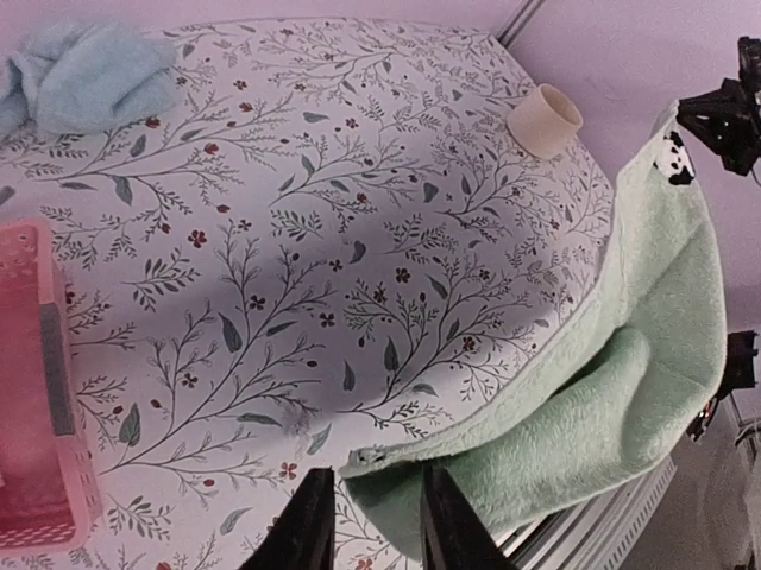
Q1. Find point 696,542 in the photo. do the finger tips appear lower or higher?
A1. higher

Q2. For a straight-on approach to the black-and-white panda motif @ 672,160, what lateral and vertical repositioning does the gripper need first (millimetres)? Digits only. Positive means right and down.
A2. (254, -61)

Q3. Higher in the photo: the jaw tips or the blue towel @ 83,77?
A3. the blue towel @ 83,77

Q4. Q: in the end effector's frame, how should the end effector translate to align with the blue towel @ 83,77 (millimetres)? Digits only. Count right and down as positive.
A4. (-268, -137)

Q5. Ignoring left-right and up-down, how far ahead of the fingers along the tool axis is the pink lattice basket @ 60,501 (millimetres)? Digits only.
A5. 48

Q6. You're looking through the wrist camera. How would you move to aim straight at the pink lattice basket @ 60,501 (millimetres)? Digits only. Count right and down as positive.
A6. (-230, 145)

